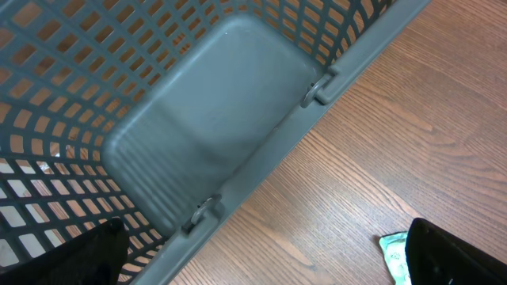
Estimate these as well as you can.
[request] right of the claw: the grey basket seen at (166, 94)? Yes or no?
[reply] no
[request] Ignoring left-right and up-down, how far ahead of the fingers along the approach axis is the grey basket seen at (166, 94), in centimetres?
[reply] 37.0
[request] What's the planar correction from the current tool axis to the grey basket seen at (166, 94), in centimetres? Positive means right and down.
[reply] [-15.5, 4.8]
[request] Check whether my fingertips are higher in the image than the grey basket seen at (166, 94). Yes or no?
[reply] no
